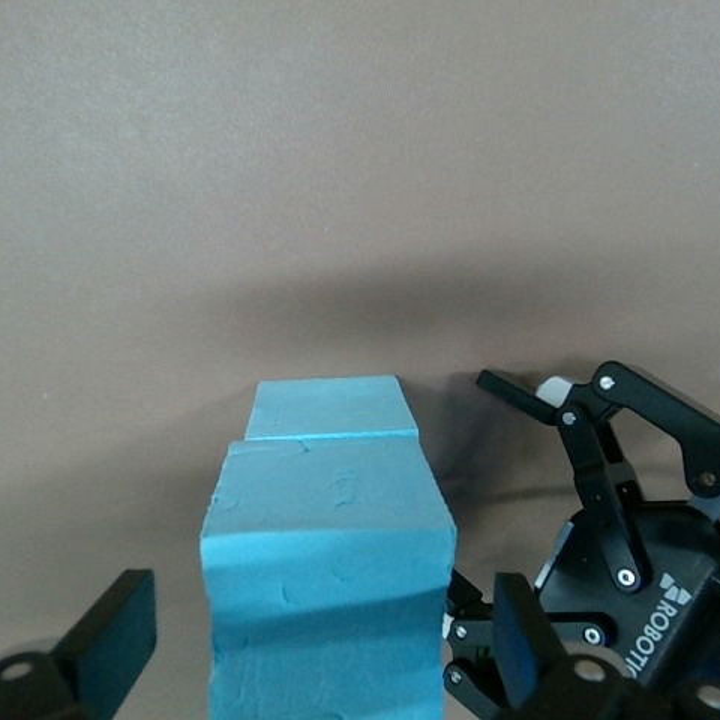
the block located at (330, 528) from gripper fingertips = 4.2 cm
